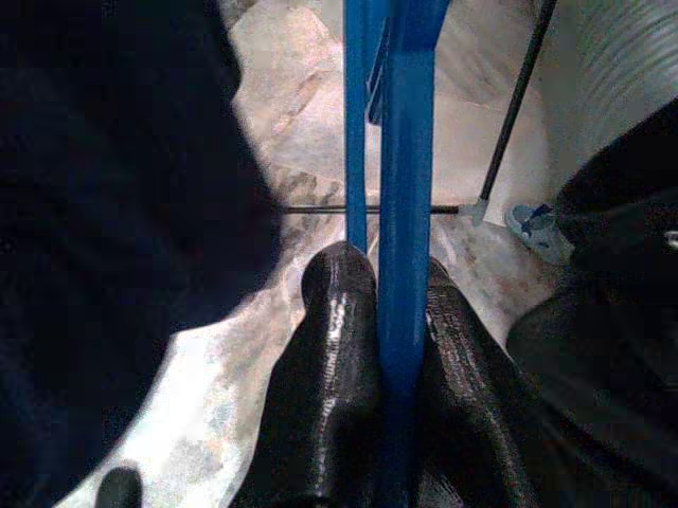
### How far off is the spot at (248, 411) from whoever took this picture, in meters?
Looks like 0.711m.

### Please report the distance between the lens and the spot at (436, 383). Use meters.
Approximately 0.060m.

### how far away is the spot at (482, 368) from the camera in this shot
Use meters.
Approximately 0.061m.

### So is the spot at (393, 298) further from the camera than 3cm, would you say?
Yes

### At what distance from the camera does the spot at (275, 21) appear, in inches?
41.0in.

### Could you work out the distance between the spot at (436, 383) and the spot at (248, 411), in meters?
I'd say 0.713m.

